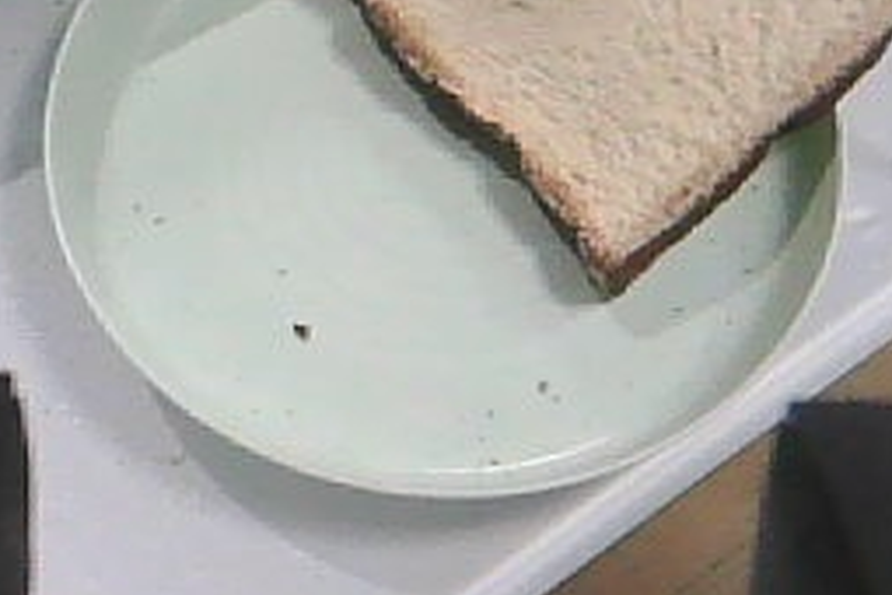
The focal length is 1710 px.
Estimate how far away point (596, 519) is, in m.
0.364
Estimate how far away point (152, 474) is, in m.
0.369
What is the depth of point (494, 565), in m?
0.362
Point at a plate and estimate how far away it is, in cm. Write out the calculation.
Position in the image: (320, 271)
Edge pixels: (70, 22), (729, 392)
Span in the image = √((729 - 70)² + (392 - 22)²) = 756 px
Actual span ≈ 17.4 cm
Depth = focal length · actual span / span in the image = 1710 · 17.4 / 756 = 39.4 cm
